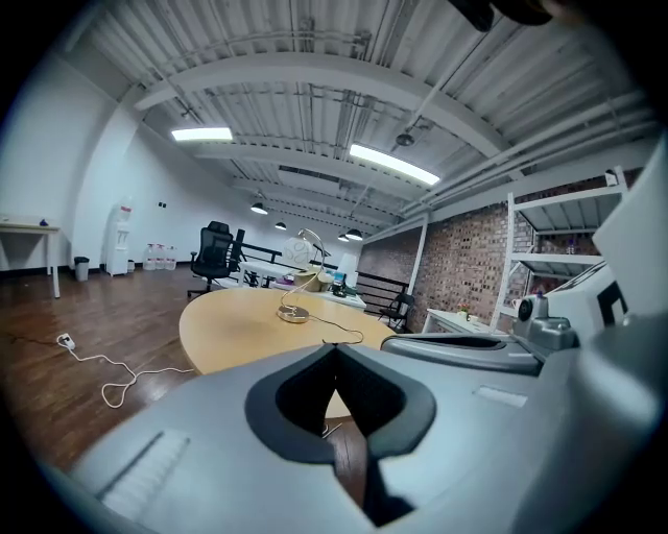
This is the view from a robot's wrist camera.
**Quick one: depth of the spot at pixel [401, 276]?**
3.72 m

**How far away from the viewer does the spot at pixel [416, 363] sit?**
0.07 m

**Locate a lamp and estimate the distance from the camera (meters).**
[294, 314], 0.69 m

